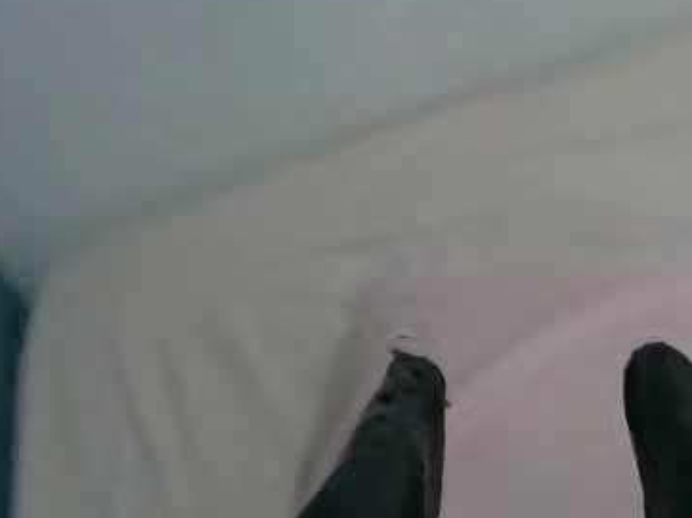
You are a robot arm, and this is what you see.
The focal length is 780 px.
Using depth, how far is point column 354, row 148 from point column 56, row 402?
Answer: Straight line: 41.0cm.
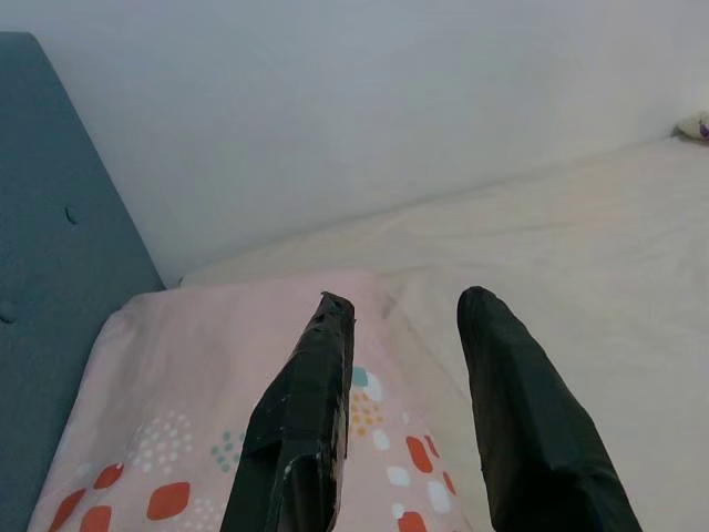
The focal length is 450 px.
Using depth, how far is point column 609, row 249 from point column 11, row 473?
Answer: Straight line: 86.9cm.
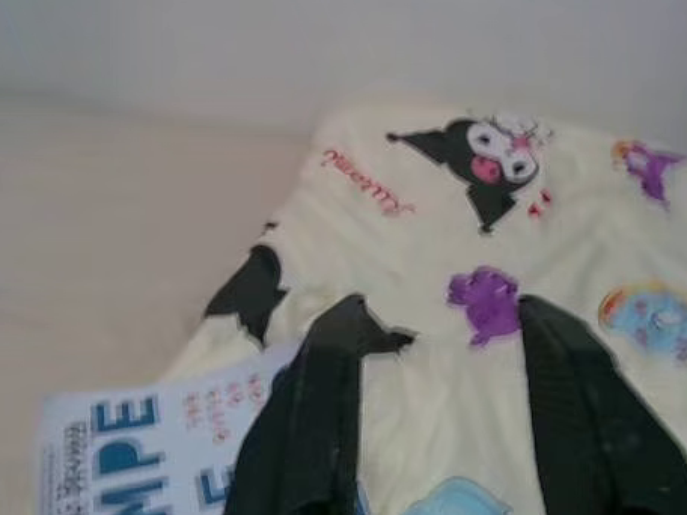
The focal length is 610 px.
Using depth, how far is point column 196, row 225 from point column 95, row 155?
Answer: Straight line: 25.9cm.
